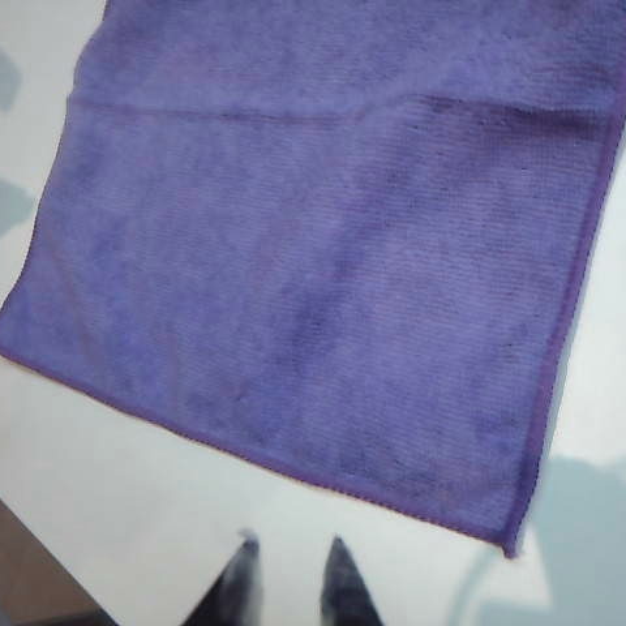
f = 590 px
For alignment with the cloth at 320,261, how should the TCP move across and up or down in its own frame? left by 0.8 cm and down by 3.0 cm
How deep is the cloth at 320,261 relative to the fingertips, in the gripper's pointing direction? approximately 15.9 cm
